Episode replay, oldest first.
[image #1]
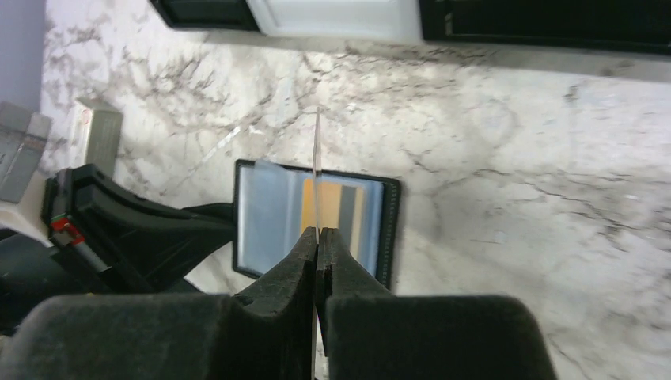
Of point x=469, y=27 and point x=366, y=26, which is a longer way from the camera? point x=366, y=26
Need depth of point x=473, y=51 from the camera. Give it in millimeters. ~201 mm
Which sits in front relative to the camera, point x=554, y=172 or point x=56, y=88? point x=554, y=172
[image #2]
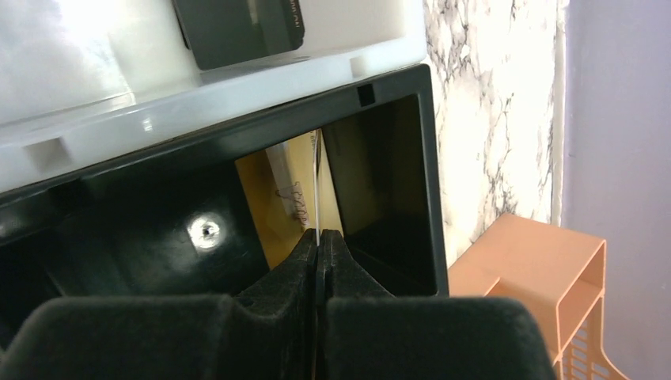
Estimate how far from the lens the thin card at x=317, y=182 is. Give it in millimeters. ~206 mm
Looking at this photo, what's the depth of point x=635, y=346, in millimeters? ~440 mm
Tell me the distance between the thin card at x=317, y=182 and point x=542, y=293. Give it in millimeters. ~198 mm
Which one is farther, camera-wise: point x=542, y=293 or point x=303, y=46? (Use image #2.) point x=542, y=293
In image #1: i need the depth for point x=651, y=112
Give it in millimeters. ~161 mm
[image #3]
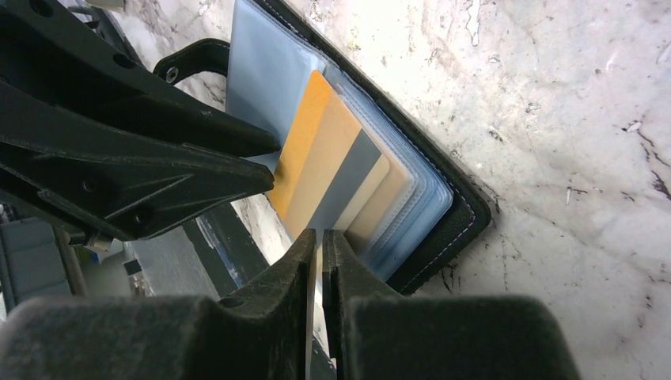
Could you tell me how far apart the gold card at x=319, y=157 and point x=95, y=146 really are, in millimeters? ~89 mm
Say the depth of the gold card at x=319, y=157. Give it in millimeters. ~150 mm
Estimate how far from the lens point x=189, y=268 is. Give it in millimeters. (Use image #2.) ~174 mm
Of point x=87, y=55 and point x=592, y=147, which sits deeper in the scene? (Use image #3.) point x=87, y=55
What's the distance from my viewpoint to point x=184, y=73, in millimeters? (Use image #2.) ~153 mm
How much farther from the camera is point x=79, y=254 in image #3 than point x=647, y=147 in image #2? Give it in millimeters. 1681 mm
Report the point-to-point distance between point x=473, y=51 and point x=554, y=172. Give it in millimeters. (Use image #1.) ~84 mm
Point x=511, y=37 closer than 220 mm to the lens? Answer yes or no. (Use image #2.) no
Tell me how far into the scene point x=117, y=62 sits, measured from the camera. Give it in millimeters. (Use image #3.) ~158 mm
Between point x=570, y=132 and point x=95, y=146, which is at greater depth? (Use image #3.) point x=95, y=146
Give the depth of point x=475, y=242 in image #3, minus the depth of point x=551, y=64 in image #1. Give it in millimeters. -65 mm
